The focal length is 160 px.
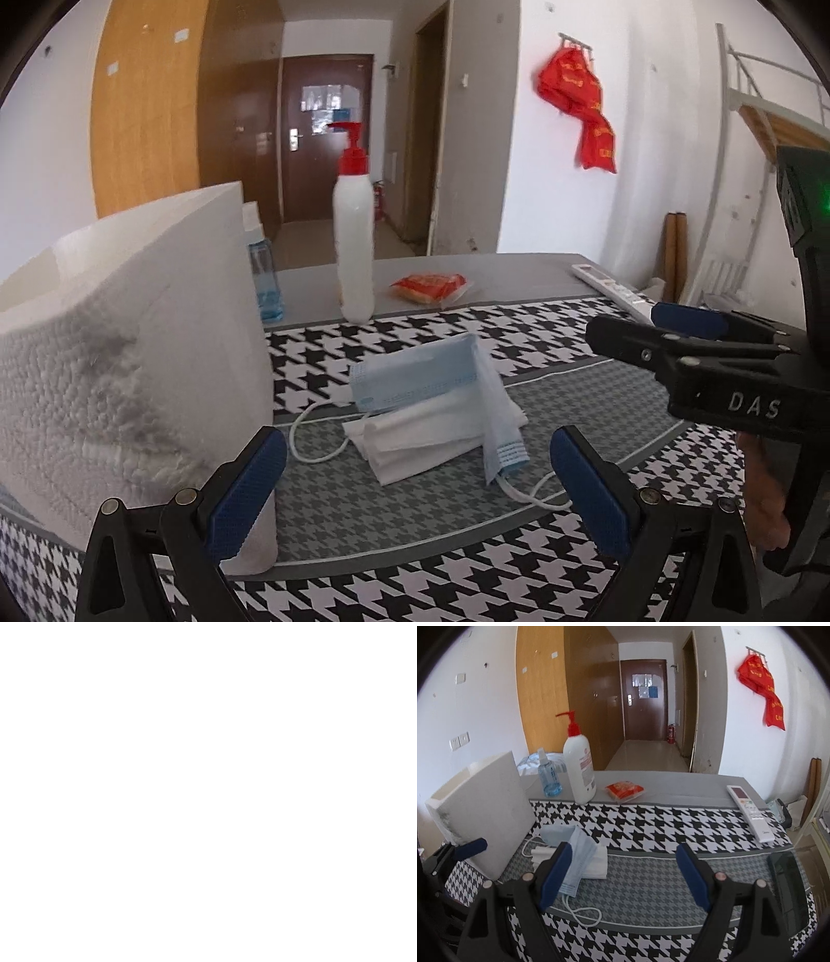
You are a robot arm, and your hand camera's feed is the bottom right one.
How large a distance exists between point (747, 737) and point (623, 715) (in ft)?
9.850

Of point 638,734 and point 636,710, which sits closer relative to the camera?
point 636,710

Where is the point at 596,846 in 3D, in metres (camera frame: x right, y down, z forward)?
(-0.041, 0.065, 0.226)

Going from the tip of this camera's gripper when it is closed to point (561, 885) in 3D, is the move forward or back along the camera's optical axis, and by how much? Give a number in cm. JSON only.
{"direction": "forward", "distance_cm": 2.5}

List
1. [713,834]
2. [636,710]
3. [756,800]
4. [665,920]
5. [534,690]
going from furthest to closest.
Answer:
1. [636,710]
2. [534,690]
3. [756,800]
4. [713,834]
5. [665,920]

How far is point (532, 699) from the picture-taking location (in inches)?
42.64

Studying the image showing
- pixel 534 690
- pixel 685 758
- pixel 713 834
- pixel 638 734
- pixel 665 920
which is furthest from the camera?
pixel 638 734

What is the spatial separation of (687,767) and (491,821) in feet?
7.959

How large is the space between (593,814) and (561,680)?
1321 millimetres

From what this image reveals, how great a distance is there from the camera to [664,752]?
109.94 inches

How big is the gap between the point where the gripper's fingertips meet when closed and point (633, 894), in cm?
9.5

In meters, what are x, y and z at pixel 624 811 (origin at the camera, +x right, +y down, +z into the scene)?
(0.001, 0.019, 0.315)

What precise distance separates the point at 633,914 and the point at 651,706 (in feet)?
12.344

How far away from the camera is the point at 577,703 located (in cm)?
125.4

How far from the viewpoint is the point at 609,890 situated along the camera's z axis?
184mm

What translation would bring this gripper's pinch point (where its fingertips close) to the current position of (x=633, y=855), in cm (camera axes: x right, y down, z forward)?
(1.3, 4.5, 9.9)

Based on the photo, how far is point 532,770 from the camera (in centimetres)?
118.9

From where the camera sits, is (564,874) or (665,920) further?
(665,920)

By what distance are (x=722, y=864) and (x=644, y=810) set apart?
0.182 meters

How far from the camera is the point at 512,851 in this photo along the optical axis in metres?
0.225

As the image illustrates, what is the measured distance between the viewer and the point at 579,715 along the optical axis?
4.395ft

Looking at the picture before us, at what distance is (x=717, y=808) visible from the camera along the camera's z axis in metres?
0.301

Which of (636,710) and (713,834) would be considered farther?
(636,710)

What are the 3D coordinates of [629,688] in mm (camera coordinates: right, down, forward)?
(123, -2541, 2895)

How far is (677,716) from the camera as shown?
9.247 ft

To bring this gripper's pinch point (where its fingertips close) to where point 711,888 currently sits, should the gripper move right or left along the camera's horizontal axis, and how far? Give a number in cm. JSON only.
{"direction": "right", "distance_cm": 4.3}

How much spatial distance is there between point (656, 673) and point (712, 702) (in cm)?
246.1
